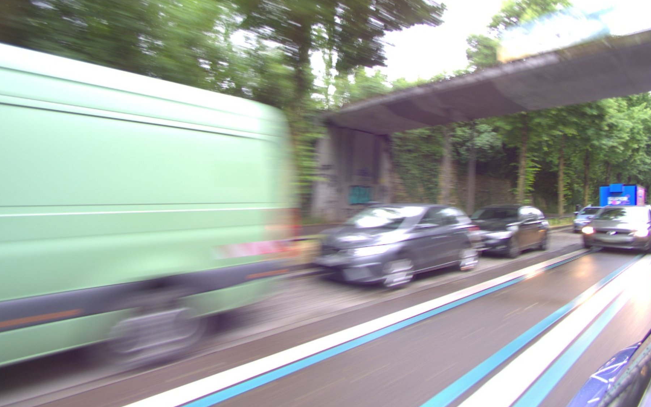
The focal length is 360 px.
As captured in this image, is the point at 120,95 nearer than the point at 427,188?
Yes

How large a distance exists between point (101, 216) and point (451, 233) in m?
6.20

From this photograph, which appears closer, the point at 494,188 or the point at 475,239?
the point at 475,239

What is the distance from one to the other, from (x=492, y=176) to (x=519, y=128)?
1147 centimetres

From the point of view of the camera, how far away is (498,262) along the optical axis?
892cm

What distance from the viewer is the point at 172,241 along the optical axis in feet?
10.7

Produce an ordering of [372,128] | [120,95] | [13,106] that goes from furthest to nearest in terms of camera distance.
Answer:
[372,128], [120,95], [13,106]

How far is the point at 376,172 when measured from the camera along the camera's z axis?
18492 millimetres

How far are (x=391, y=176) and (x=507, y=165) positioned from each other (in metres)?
20.6

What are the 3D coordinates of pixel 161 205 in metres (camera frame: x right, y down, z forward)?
(-1.49, 0.02, 3.23)

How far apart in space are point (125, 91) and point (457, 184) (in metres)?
25.3

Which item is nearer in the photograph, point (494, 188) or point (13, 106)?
point (13, 106)

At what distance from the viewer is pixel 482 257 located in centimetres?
962

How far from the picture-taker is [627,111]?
91.1ft

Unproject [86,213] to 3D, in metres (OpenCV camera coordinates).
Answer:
(-1.88, 0.08, 2.77)

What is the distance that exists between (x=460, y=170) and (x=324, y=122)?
1427 cm

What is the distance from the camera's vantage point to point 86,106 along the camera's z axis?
9.41 ft

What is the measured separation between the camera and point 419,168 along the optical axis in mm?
22450

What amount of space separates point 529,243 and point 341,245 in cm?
700

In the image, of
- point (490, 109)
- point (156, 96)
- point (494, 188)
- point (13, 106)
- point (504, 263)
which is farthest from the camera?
point (494, 188)

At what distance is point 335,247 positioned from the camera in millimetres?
6248

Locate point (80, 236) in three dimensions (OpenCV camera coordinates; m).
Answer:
(-1.91, 0.25, 2.74)

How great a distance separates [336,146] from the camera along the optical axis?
16.7 m
